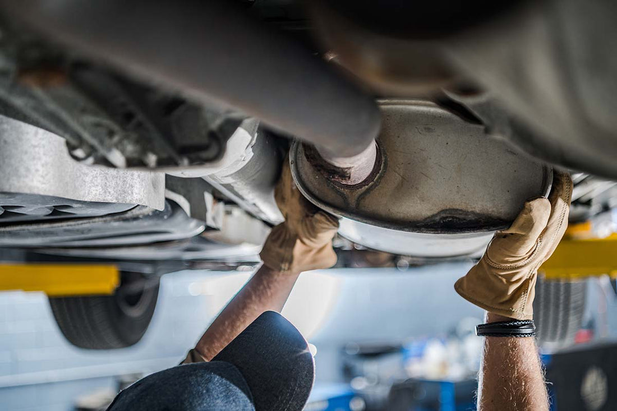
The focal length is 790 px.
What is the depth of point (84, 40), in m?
0.589
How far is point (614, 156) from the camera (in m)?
0.619
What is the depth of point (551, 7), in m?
0.583
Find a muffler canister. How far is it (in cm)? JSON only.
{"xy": [428, 176], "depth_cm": 95.0}
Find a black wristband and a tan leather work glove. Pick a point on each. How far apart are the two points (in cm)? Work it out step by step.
Black wristband: at (507, 329), depth ≈ 104.2 cm
Tan leather work glove: at (519, 255), depth ≈ 96.8 cm
Offset in the image plane ≈ 10.2 cm
Depth offset = 104.2 − 96.8 = 7.4 cm
Distance = √(offset in the image plane² + depth offset²) = √(10.2² + 7.4²) = 12.6 cm
